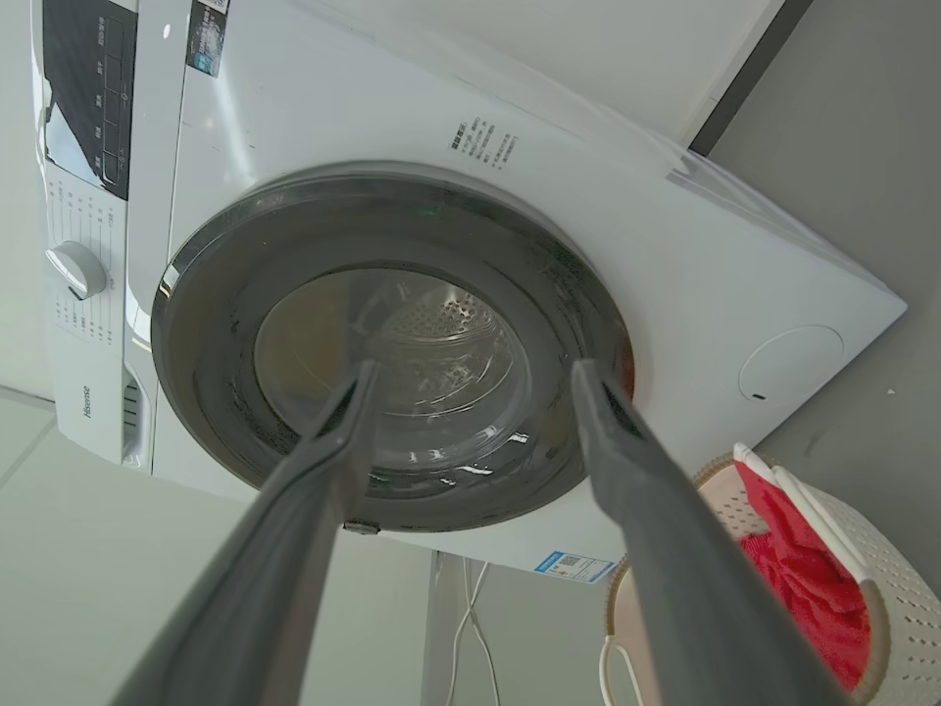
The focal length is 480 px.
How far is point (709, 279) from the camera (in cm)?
46.8
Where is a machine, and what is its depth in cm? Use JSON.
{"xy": [345, 197], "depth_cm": 36.7}
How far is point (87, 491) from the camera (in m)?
1.275
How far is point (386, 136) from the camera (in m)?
0.388
